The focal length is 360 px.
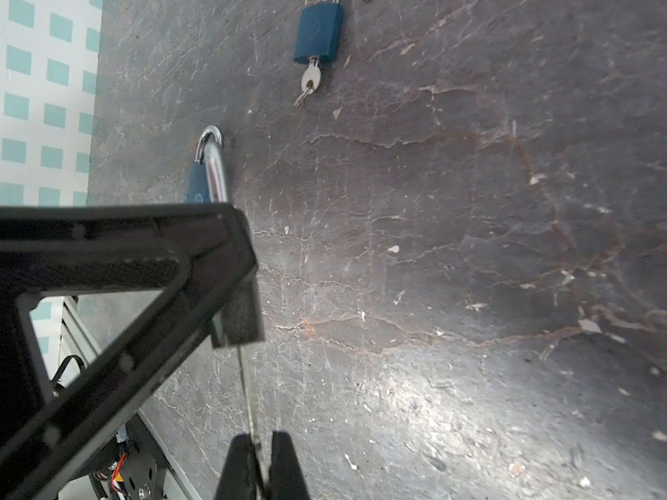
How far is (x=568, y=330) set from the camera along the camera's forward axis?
0.452 ft

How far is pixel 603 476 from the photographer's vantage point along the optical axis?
132 millimetres

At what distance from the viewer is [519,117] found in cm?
14.8

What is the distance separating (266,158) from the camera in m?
0.23

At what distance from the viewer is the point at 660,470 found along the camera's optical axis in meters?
0.12

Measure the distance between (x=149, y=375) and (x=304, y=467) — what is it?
17.5 cm

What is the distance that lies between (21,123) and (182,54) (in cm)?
36.2

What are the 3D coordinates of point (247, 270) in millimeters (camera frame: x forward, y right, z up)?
(72, -18, -4)

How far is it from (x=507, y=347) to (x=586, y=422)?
0.03m

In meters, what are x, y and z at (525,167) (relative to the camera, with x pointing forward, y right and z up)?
(0.147, 0.067, 0.028)

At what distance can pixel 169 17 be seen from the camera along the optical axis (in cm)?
32.3

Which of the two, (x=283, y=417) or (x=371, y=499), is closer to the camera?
(x=371, y=499)

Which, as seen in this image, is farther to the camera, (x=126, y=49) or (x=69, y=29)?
(x=69, y=29)

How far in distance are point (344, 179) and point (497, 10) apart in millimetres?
86

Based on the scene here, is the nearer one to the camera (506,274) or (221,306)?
(221,306)

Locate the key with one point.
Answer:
[246,392]

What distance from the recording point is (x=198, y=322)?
0.216ft

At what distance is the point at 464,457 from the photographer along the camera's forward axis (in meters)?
0.16
